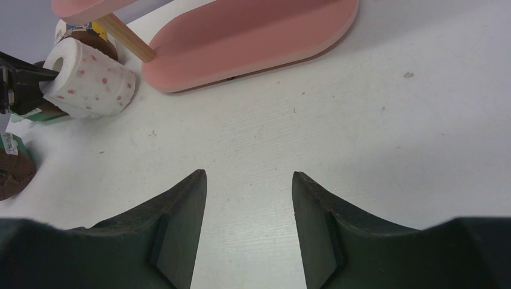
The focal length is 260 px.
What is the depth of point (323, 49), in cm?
36.5
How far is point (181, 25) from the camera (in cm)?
49.8
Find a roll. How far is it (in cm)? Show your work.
Pixel: (91, 90)
Opposite edges: (68, 113), (104, 54)
Apparent size = sqrt((104 - 68)^2 + (113 - 54)^2) = 69 px
True size: about 13.4 cm
Depth = focal length * true size / apparent size = 260 * 13.4 / 69 = 50.5 cm
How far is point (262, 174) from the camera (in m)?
0.347
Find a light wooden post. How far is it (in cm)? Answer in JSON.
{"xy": [109, 21], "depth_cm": 41.6}
